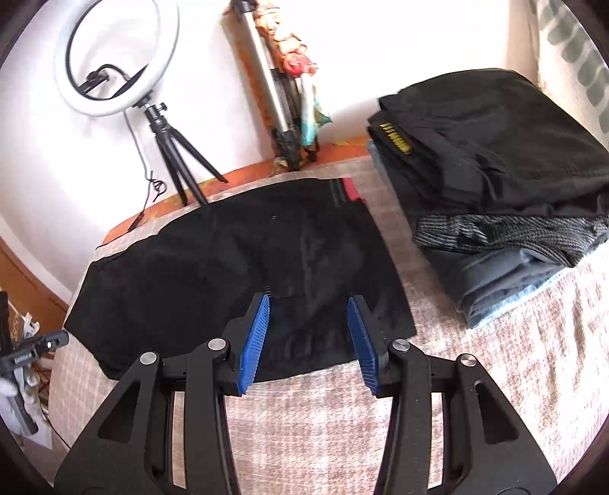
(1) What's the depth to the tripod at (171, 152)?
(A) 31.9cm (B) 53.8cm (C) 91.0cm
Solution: (A) 31.9cm
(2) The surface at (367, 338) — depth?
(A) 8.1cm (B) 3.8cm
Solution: (A) 8.1cm
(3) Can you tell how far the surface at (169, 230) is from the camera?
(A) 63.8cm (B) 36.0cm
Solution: (B) 36.0cm
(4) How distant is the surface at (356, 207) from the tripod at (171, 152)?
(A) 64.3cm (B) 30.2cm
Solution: (B) 30.2cm
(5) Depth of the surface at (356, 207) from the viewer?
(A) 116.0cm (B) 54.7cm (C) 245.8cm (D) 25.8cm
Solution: (D) 25.8cm
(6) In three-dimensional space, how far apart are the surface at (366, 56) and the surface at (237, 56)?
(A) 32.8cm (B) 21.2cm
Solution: (B) 21.2cm
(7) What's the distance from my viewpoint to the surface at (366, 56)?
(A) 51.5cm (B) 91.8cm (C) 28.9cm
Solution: (C) 28.9cm
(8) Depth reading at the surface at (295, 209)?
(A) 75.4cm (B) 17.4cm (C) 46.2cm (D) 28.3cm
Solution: (D) 28.3cm
